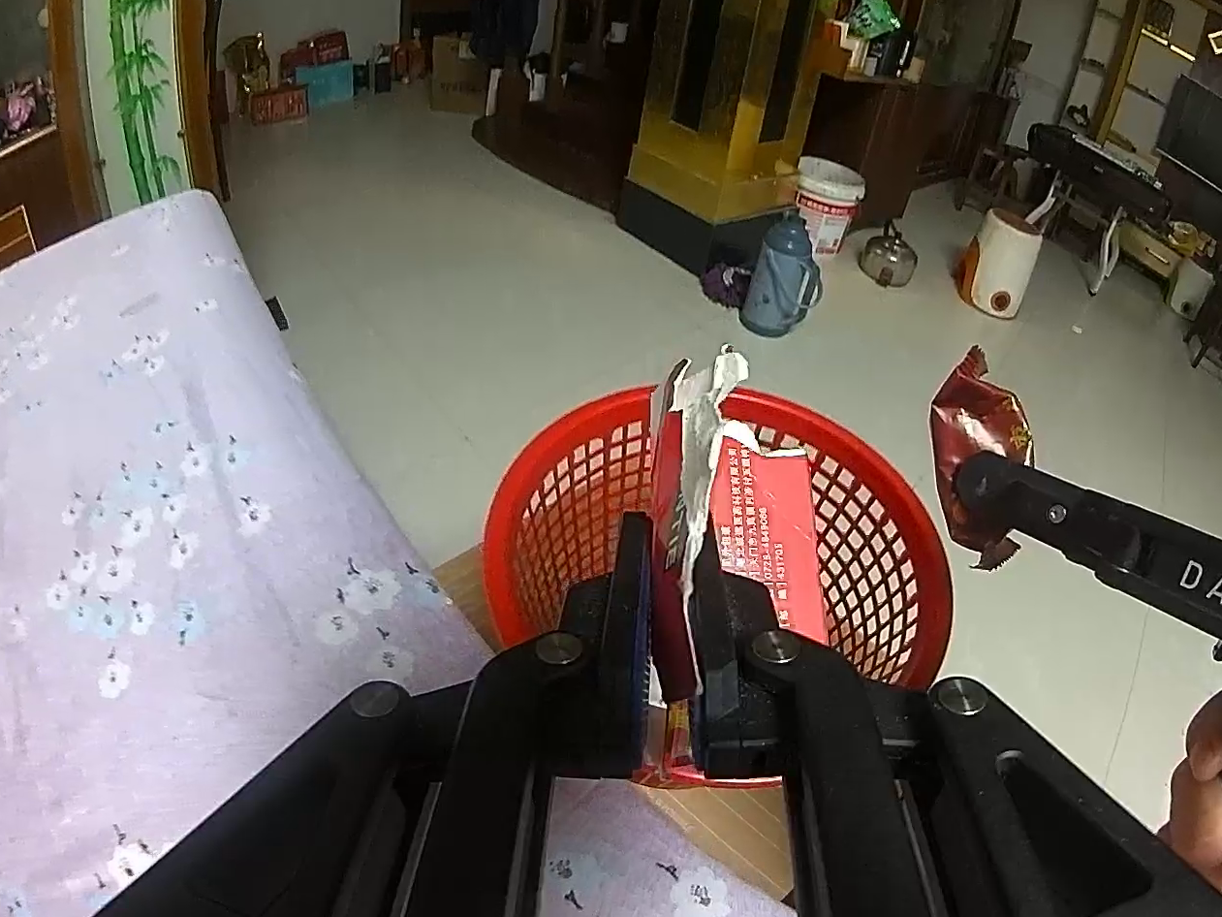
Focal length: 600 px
Q: How much is the distance from the red packet at (975, 418) to the white bucket at (830, 191)?
A: 2.14 m
Q: How long is the blue jug at its longest point?
A: 0.35 m
Q: Between the white bucket at (830, 191) and the red packet at (975, 418), which is at greater depth?
A: the white bucket
